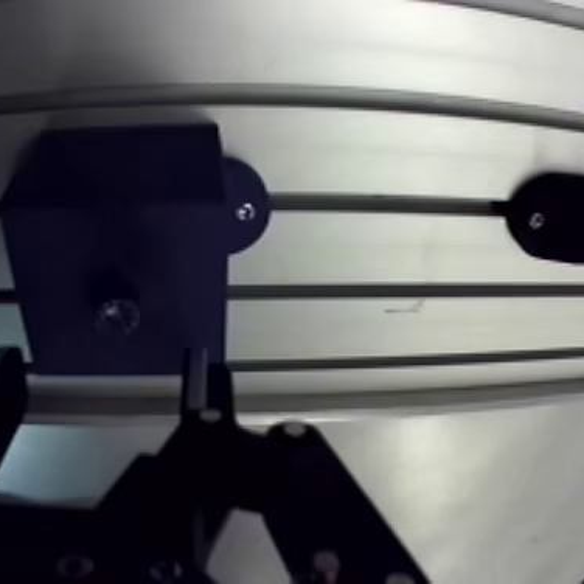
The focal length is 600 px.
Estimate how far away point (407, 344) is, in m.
0.315
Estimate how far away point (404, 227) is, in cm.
27.0
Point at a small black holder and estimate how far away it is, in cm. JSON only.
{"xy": [132, 207], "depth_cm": 18.5}
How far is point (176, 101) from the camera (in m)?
0.234
